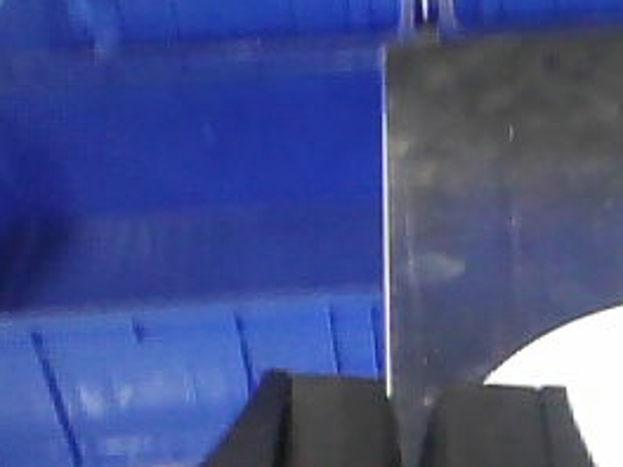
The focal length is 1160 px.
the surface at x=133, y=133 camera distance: 112.7 centimetres
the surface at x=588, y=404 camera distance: 36.8 centimetres
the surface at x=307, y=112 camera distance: 110.3 centimetres
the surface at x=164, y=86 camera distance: 109.3 centimetres
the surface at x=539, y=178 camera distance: 47.5 centimetres
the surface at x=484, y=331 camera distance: 40.9 centimetres
